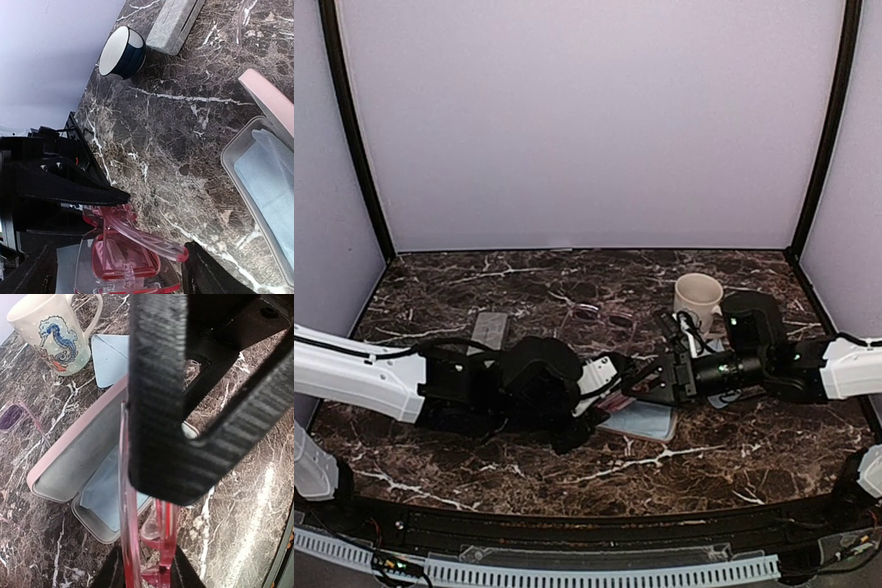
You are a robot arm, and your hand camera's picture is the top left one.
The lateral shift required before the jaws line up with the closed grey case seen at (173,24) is 8.5 cm to the right.
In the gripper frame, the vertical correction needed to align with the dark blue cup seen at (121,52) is 9.0 cm up.
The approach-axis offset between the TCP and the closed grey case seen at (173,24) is 27.9 cm.
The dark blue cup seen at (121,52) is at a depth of 35.1 cm.
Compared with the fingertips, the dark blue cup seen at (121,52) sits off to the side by 0.3 cm to the right.
